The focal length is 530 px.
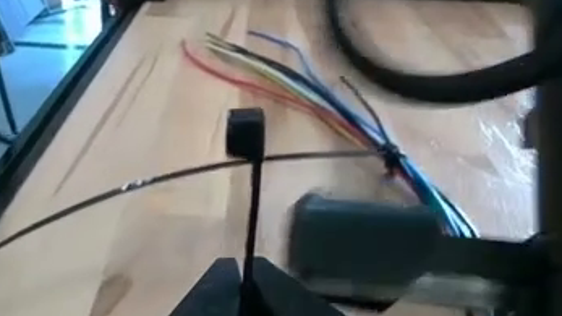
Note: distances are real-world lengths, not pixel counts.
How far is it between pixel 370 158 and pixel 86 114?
0.160 metres

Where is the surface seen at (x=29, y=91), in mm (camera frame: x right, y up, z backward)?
(-958, 257, -1895)

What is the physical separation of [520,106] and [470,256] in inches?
9.69

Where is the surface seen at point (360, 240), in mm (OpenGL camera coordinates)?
(19, -20, -132)

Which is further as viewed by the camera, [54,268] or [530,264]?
[54,268]

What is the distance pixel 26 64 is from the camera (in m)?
2.102

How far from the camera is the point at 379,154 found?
0.941 ft

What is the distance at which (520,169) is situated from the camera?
11.29 inches

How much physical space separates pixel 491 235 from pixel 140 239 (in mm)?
148

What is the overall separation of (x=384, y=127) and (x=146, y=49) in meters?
0.187

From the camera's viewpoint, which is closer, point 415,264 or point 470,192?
point 415,264

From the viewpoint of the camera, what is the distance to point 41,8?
269.6cm

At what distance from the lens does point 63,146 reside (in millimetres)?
262

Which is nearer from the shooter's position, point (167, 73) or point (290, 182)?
point (290, 182)

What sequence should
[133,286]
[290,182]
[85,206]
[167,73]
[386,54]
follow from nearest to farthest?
[133,286], [85,206], [290,182], [167,73], [386,54]

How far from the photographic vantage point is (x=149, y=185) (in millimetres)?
241

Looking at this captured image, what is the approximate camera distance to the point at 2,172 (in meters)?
0.237

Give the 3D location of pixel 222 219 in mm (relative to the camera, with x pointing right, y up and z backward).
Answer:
(-26, -27, -226)

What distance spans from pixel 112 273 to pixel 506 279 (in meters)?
0.130

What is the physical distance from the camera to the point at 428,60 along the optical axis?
412 millimetres

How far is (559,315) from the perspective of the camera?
0.425ft

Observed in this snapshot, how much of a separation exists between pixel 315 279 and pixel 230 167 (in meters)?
0.137

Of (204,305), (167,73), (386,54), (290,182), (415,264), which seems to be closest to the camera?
(204,305)
